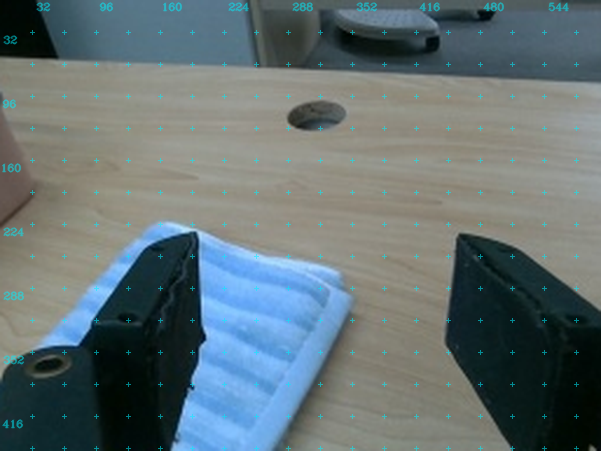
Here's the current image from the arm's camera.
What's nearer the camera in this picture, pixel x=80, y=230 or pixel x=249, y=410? Pixel x=249, y=410
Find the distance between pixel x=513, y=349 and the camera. About 7.8 cm
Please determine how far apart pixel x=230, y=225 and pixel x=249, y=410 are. About 14.5 cm
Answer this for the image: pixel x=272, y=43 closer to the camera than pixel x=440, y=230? No
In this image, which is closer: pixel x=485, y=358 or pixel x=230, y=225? Pixel x=485, y=358
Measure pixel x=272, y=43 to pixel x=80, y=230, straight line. About 134.1 cm
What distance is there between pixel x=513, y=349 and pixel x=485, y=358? About 0.9 cm
